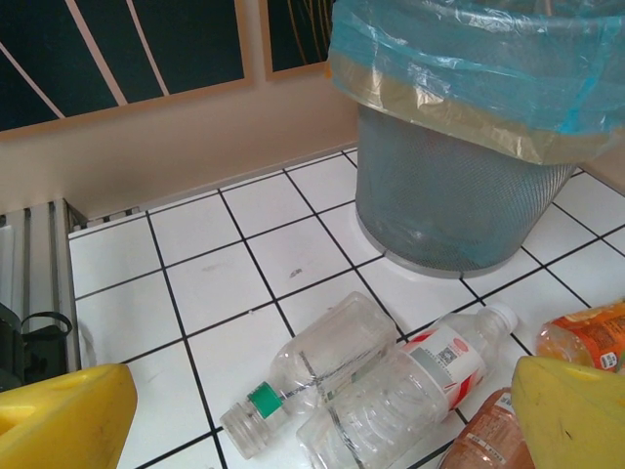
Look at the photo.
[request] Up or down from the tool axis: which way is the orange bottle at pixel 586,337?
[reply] down
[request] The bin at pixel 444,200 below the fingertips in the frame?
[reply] no
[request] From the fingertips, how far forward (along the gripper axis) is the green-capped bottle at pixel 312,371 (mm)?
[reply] 168
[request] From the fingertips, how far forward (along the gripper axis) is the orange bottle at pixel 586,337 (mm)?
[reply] 184
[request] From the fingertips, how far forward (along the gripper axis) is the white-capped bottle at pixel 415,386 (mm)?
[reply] 149
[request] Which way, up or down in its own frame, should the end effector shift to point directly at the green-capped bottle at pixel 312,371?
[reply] down
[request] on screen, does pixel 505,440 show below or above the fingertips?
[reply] below
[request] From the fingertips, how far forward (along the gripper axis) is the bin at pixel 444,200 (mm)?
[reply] 252
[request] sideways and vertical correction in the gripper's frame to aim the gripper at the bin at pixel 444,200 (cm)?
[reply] right: 11.4 and down: 5.0
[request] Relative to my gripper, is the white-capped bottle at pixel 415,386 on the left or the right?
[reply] right
